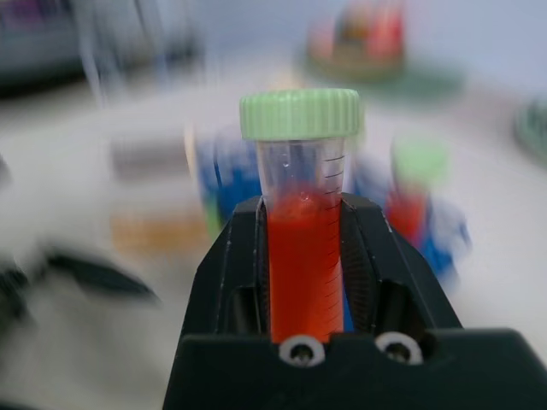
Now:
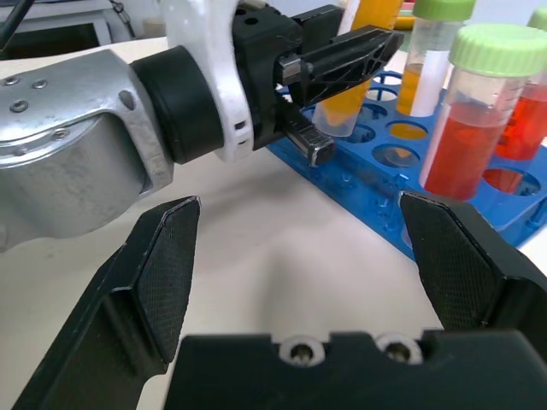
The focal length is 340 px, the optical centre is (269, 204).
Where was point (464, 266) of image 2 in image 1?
on the gripper
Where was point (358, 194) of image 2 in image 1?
hidden
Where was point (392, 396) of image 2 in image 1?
on the gripper
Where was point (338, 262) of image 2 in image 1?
hidden
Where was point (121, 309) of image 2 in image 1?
on the gripper
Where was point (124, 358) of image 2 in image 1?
on the gripper
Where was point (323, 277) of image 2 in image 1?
hidden
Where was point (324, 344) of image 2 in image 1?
on the gripper
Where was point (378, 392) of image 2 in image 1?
on the gripper
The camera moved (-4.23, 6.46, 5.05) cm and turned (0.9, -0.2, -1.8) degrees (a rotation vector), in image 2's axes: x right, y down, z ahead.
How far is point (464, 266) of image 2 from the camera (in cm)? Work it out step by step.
Match in image 1: it moves with the camera, so can't triangulate
Depth ≈ 7.1 cm
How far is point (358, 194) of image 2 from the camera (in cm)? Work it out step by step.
Match in image 1: hidden, so can't triangulate
Depth ≈ 22.3 cm
